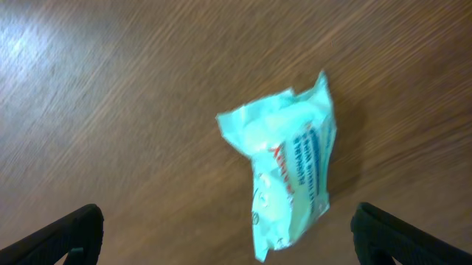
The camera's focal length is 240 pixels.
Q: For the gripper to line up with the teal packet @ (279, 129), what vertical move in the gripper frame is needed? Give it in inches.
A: up: 0.6
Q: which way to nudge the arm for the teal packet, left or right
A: right
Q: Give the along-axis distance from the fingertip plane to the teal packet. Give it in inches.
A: 2.1
